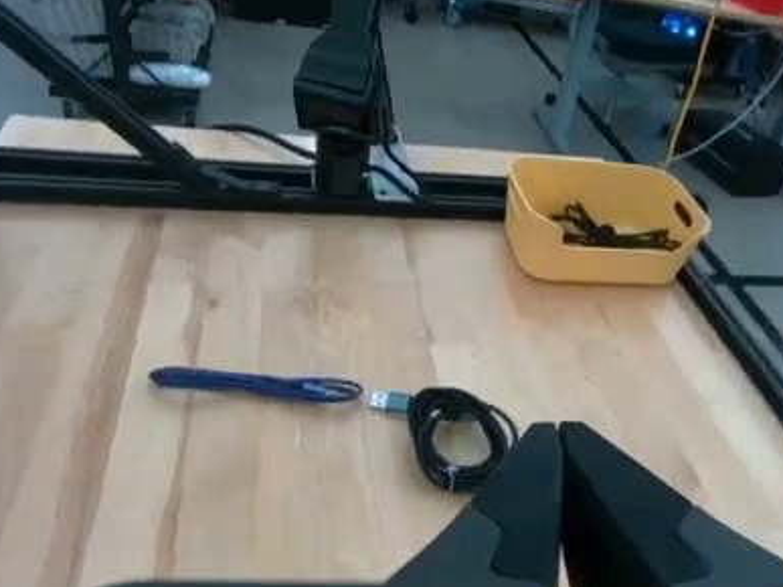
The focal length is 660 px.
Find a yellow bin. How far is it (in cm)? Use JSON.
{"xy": [634, 197], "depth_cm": 74.8}
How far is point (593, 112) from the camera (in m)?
3.396
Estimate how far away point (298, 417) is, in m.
0.477
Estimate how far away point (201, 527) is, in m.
0.399
